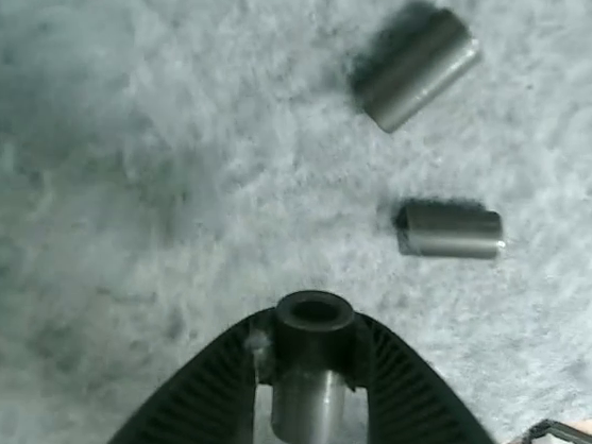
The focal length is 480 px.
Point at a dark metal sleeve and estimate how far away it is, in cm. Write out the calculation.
Location: (443, 51)
Edges: (400, 51), (437, 94)
Size in the image = √((437 - 400)² + (94 - 51)²) = 57 px
True size ≈ 1.6 cm
Distance = focal length · true size / size in the image = 480 · 1.6 / 57 = 13.5 cm
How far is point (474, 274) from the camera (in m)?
0.190
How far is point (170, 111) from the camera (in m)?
0.150
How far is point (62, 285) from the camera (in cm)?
18.3
